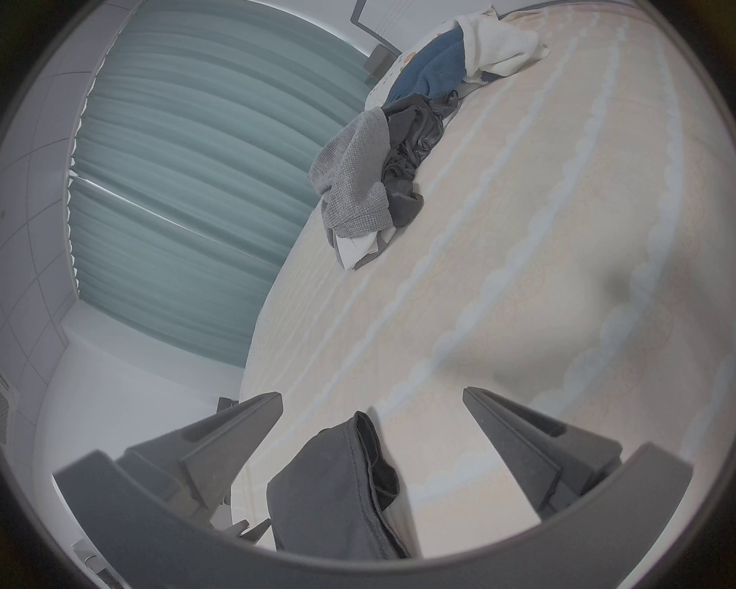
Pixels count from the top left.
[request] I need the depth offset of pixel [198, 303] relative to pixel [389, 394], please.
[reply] 1.43 m
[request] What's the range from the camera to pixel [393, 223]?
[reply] 0.24 m
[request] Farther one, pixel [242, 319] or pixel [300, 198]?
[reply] pixel [242, 319]
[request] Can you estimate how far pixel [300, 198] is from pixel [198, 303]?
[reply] 1.44 m
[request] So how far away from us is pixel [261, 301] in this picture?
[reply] 1.78 m
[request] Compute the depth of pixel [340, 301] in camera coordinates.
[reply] 0.31 m
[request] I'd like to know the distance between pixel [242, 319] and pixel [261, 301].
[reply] 0.34 m
